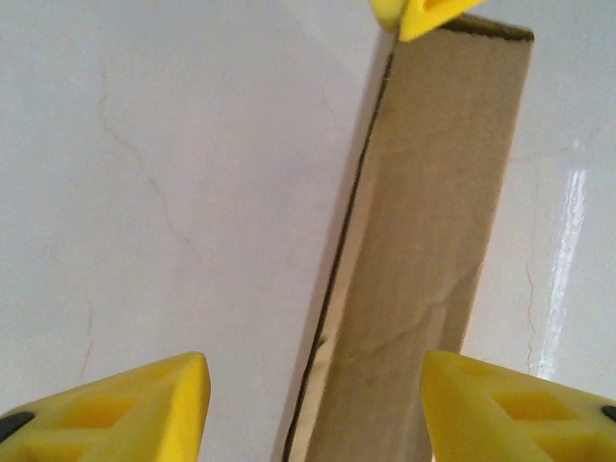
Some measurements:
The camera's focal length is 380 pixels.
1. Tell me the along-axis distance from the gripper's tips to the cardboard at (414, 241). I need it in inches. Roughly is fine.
Roughly 2 in.
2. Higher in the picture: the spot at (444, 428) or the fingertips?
In the picture, the fingertips appear higher than the spot at (444, 428).
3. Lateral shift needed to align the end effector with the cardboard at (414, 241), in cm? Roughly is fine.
Roughly 3 cm to the right for the cardboard at (414, 241).
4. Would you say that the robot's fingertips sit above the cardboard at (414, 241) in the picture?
No.
